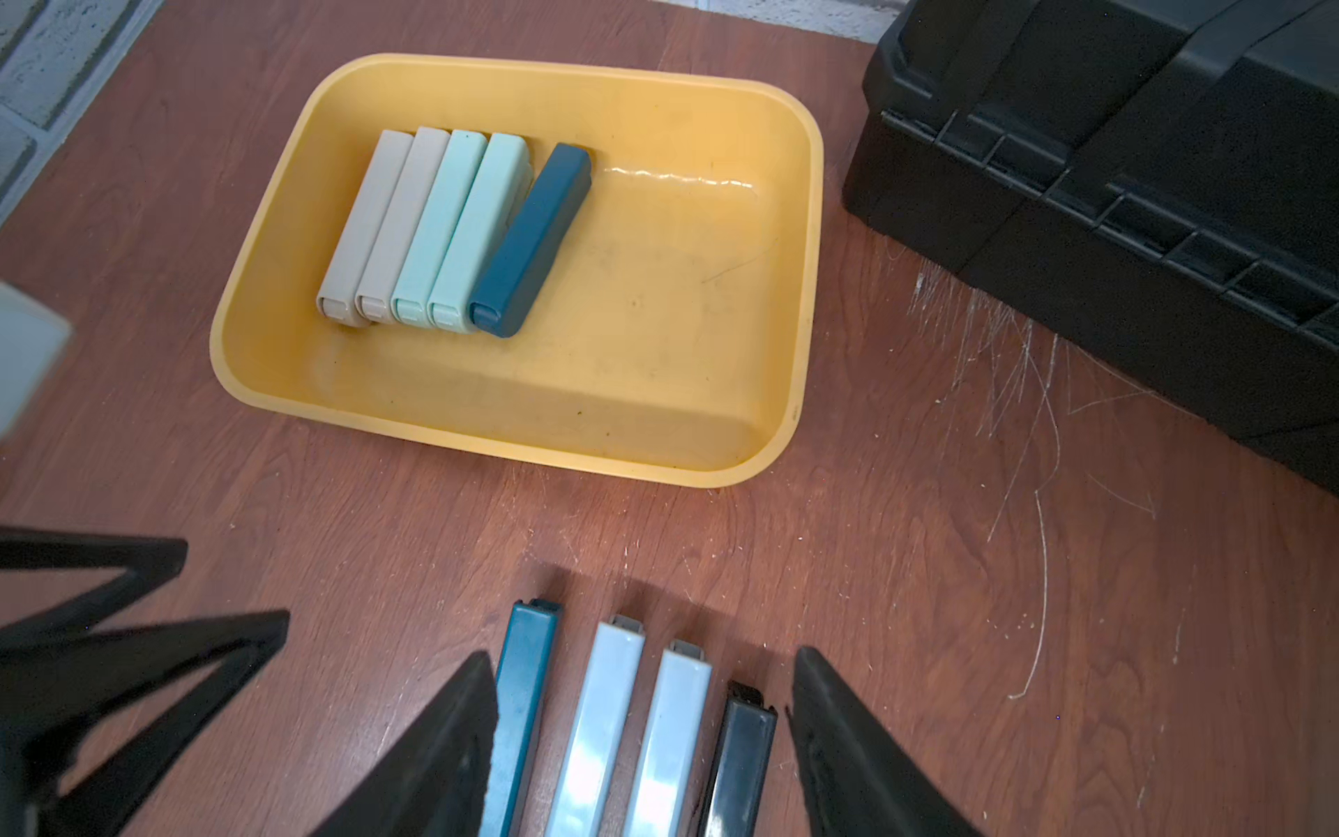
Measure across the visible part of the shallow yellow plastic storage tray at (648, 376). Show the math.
Real span ≈ 34.9 cm
Opposite edges: (254, 217), (813, 297)
Apparent span = √((813 - 254)² + (297 - 217)²) = 565 px
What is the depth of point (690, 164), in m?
0.355
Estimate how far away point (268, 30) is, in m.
0.442
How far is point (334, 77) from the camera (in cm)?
32.9
